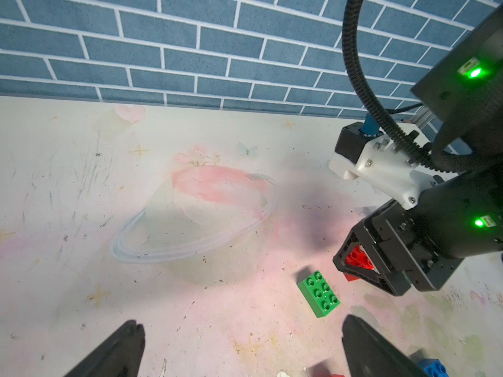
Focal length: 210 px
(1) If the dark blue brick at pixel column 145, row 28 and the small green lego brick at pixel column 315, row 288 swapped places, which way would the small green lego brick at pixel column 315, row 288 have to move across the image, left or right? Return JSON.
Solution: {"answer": "left"}
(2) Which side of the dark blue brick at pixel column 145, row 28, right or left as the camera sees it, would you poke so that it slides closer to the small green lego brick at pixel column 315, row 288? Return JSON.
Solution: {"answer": "left"}
